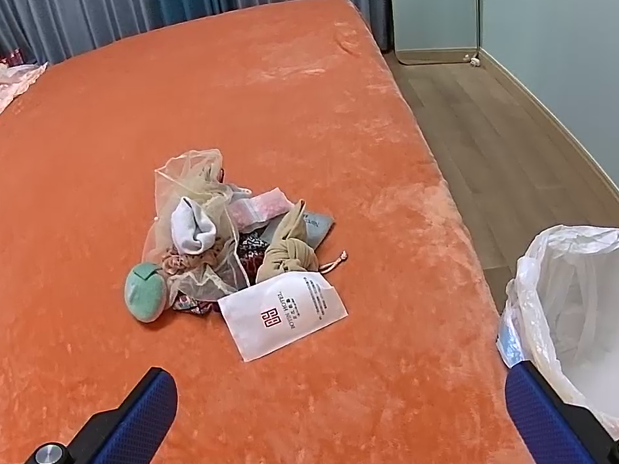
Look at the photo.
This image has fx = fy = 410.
Point to the white sock, then give the depth in cm. Answer in JSON.

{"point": [197, 226], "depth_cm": 41.9}

The flat white paper packet: how long, in cm? Answer in JSON.

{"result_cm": 10.8}

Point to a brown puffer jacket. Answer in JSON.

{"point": null}

How far back from the lens is the knotted tan stocking, in cm? Answer in JSON.

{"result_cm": 41.0}

